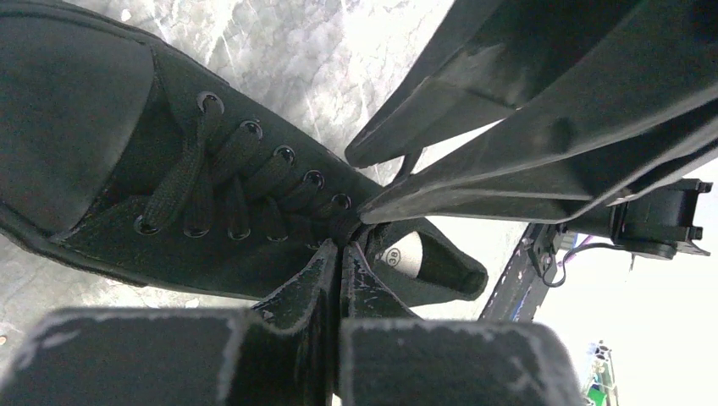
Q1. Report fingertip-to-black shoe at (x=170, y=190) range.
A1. 6.7 cm

